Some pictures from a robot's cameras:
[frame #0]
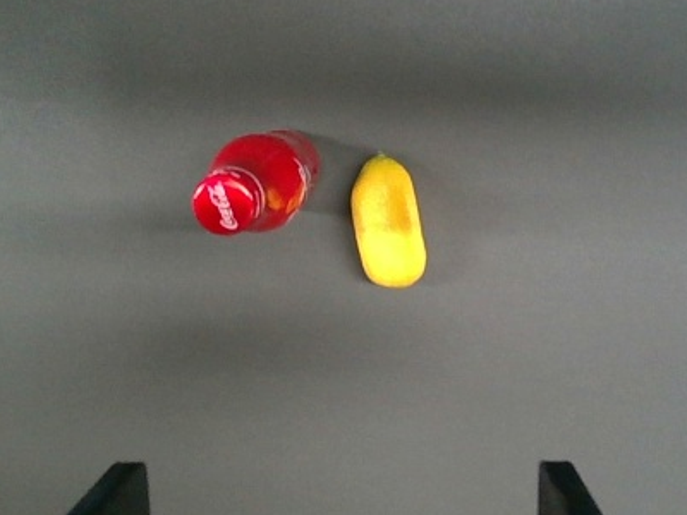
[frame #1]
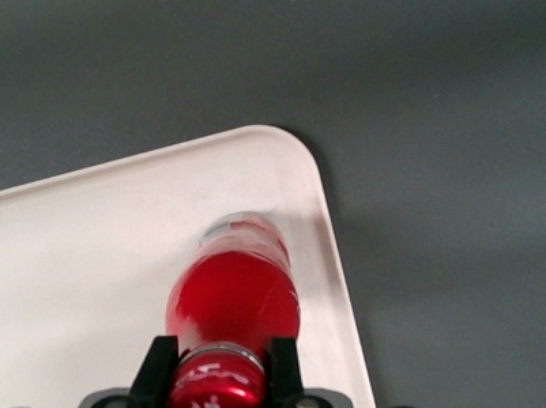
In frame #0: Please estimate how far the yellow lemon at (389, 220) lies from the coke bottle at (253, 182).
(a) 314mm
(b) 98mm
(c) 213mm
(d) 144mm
d
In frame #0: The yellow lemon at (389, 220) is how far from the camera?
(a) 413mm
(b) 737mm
a
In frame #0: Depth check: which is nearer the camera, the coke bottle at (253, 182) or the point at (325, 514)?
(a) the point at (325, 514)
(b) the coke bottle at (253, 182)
b
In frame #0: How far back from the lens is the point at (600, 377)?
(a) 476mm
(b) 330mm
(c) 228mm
a
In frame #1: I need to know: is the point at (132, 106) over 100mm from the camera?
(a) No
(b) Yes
b
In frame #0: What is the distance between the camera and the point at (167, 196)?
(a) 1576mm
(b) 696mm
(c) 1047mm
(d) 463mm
d
